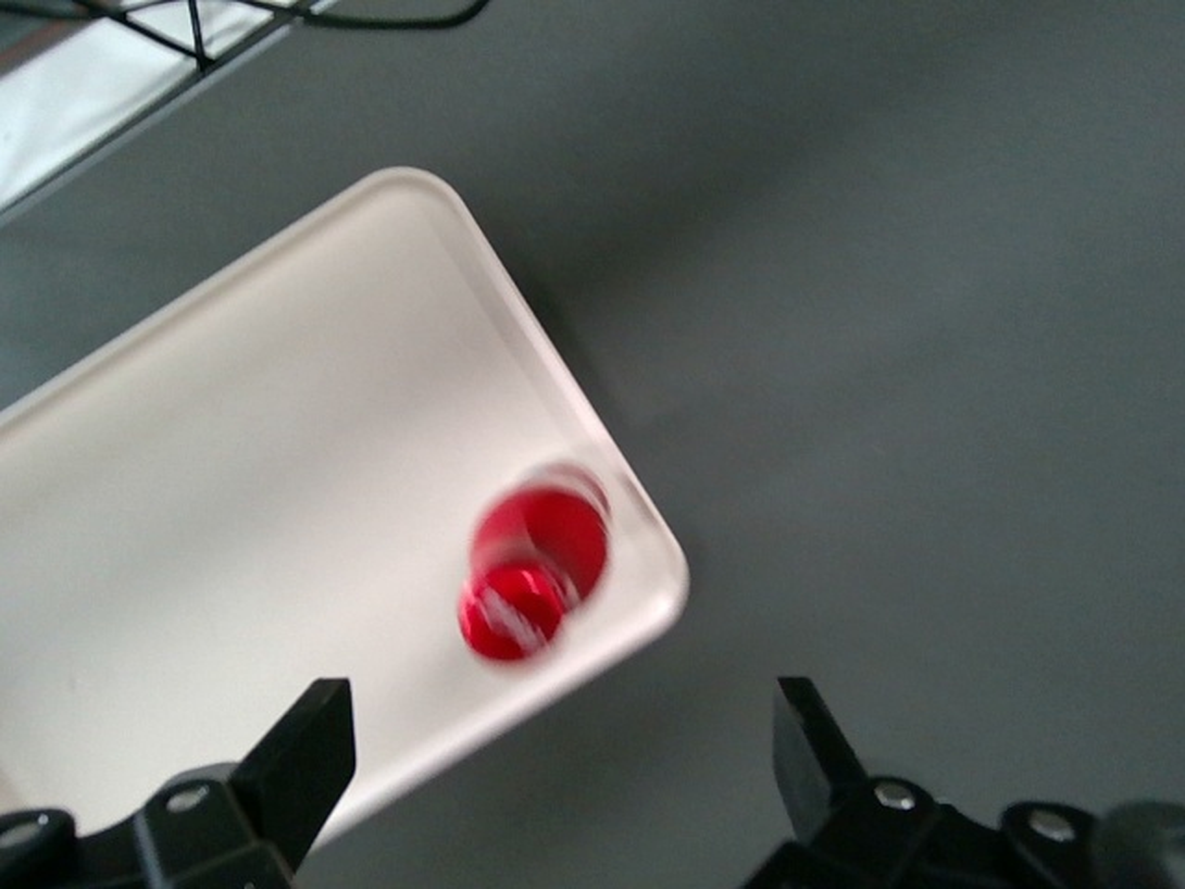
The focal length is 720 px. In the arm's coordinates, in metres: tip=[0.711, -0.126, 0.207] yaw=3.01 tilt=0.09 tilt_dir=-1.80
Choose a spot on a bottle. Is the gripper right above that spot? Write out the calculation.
Bottle: at (541, 541)
Spot straight below the gripper: (567, 620)
Offset right in the picture ≈ -0.008 m
Offset up in the picture ≈ 0.021 m
Picture right, in the arm's axes = (cos(yaw), sin(yaw)) = (cos(3.01), sin(3.01)) = (-0.991, 0.131)
Picture up, in the arm's axes = (-sin(yaw), cos(yaw)) = (-0.131, -0.991)
Move = offset right × picture right + offset up × picture up = -0.008 × (-0.991, 0.131) + 0.021 × (-0.131, -0.991) = (0.005, -0.022) m
Goal = tip + move = (0.711, -0.126) + (0.005, -0.022) = (0.716, -0.148) m
Length of the move = √(0.005² + (-0.022)²) = 0.023 m
Lined up (within 0.02 m)? 0.023 ≥ 0.02, so no
